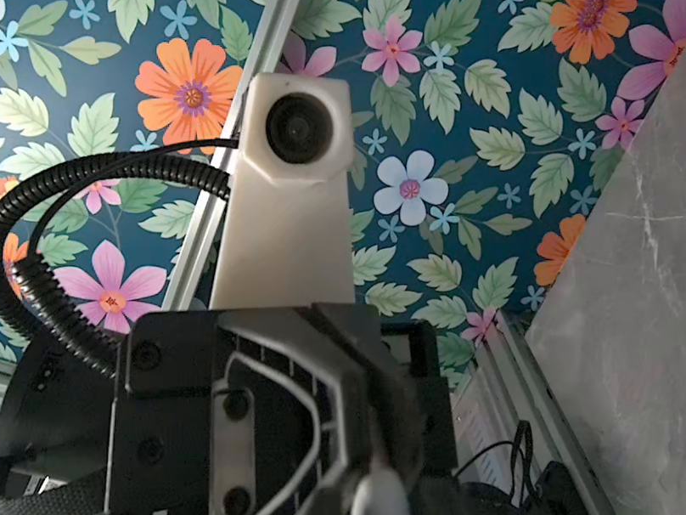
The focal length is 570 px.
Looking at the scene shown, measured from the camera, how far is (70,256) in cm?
69.4

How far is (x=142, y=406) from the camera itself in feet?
0.56

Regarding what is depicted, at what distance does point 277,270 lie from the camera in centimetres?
18.3

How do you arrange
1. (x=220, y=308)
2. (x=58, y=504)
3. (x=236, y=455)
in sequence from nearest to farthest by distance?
(x=236, y=455)
(x=220, y=308)
(x=58, y=504)

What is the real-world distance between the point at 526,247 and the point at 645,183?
0.590 ft

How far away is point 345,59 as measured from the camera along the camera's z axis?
0.60m

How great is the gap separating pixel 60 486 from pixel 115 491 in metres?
0.07

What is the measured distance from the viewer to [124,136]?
0.63 metres

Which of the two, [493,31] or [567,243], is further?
[567,243]

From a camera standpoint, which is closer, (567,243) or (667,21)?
(667,21)

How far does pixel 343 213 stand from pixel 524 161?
20.20 inches

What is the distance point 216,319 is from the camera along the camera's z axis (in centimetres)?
17.0

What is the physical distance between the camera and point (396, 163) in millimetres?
652

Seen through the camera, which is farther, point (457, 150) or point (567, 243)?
point (567, 243)

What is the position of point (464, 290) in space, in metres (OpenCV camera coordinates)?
(0.158, 0.035, 0.726)

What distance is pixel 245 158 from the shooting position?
0.595 ft

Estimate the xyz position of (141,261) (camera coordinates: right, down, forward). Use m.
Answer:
(-0.237, 0.000, 0.695)

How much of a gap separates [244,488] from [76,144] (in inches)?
22.65

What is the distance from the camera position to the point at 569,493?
1.667ft

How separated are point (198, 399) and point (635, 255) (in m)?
0.47

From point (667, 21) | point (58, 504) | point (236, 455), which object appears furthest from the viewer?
point (667, 21)

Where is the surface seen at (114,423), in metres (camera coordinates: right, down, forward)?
(-0.064, 0.042, 0.169)

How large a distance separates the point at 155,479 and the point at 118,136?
1.742ft
